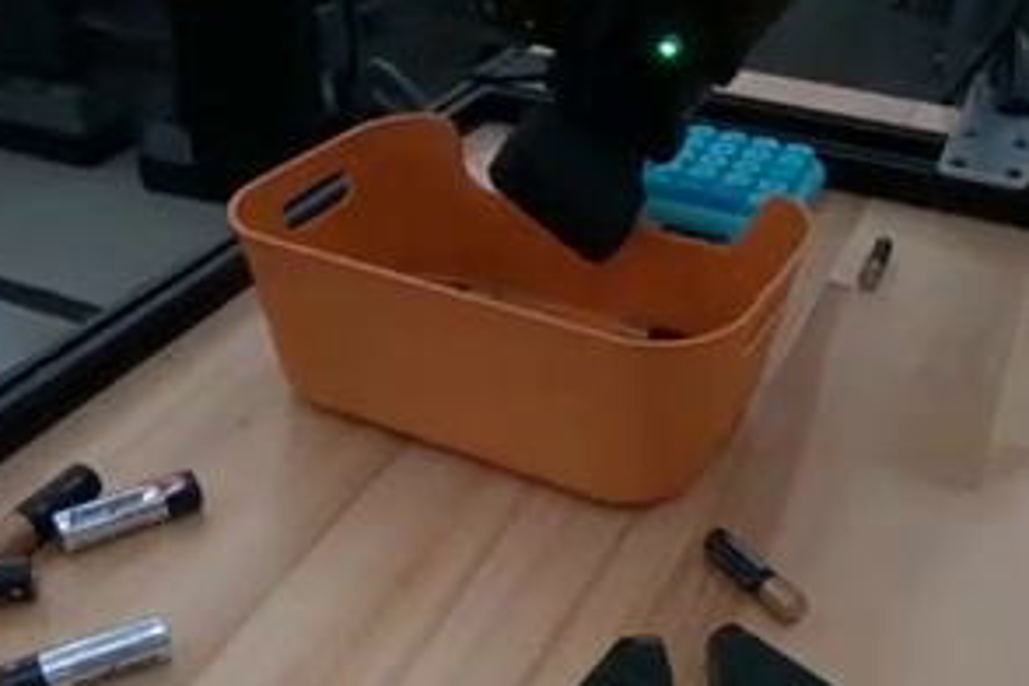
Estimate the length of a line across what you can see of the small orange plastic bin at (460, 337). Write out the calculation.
Real span ~ 19.0 cm
Edges: (244, 243), (761, 366)
Span in the image = sqrt((761 - 244)**2 + (366 - 243)**2) = 531 px
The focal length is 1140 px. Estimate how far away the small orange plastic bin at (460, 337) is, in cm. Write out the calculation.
Distance = focal length * real span / span in the image = 1140 * 19.0 / 531 = 40.8 cm
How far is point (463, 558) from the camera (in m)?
0.39
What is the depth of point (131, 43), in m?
2.49
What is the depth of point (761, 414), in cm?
47.2
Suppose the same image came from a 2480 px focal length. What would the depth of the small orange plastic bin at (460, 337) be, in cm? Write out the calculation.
Distance = focal length * real span / span in the image = 2480 * 19.0 / 531 = 88.7 cm
